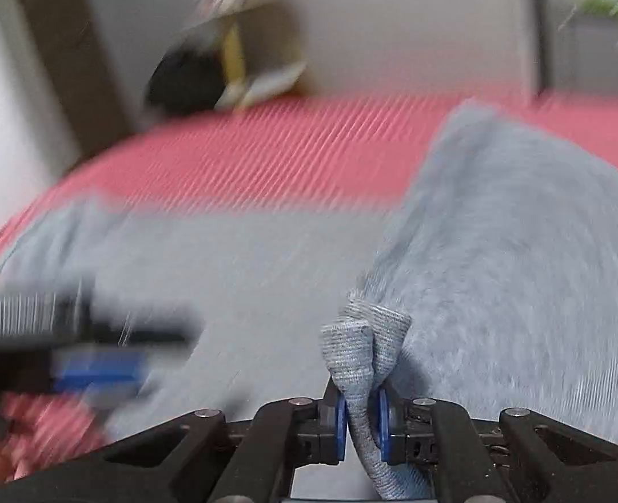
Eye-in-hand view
Do you think the spot at (x=502, y=14) or the spot at (x=152, y=11) is closer to the camera?
the spot at (x=502, y=14)
Need the closer of the spot at (x=249, y=14) and the spot at (x=183, y=221) to the camera.
the spot at (x=183, y=221)
The spot at (x=294, y=91) is less than 3 meters from camera, true?
yes
what is distance of the spot at (x=284, y=40) to the camera
A rough figure will do.
around 2.0 meters
